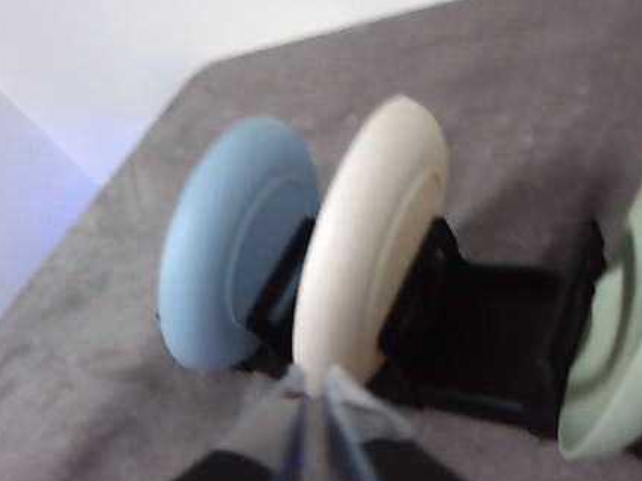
### Locate a rack and estimate the distance from the camera (mm).
[499, 335], 458mm

### Please determine how far apart the spot at [164, 371] and the spot at [69, 42] are. (in mm)
Approx. 797mm.

### Where in the image do you see a blue plate, and how far from the camera (in mm)?
[221, 253], 446mm

